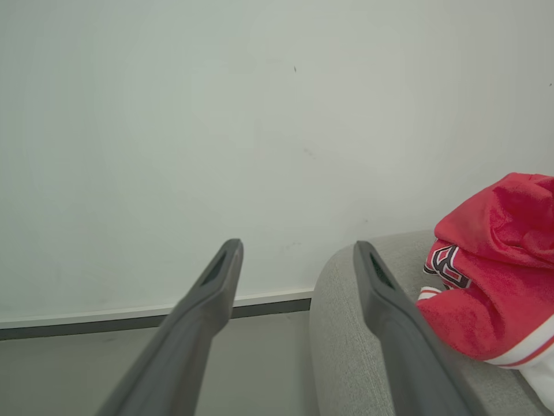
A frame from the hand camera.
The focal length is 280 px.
camera-to-point [57, 261] distance (centimetres)	70
point [244, 80] depth value (centimetres)	56
camera-nearest of point [553, 274] and point [282, 60]	point [553, 274]
nearer the camera, point [468, 318] or point [19, 93]	point [468, 318]
depth of point [238, 39] (centimetres)	53
straight-line distance point [282, 60] to point [238, 39] (centimetres)	8
Distance (point [244, 80], point [19, 93]) (centimetres)	42
